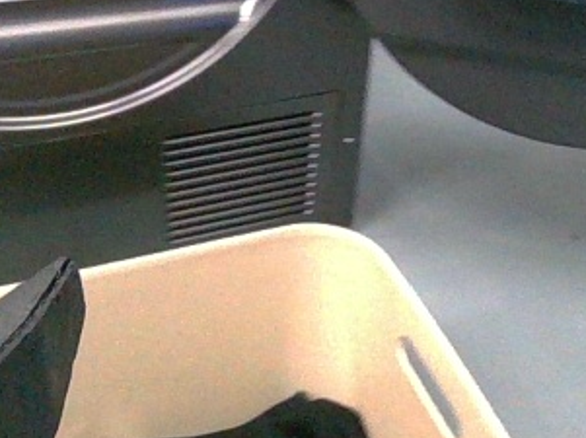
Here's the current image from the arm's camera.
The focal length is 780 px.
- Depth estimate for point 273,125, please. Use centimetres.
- 74.6 centimetres.
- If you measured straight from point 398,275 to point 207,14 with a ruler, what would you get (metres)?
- 0.314 metres.
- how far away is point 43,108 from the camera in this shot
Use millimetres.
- 658 millimetres.
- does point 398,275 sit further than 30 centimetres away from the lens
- Yep.
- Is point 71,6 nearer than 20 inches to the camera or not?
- Nope.
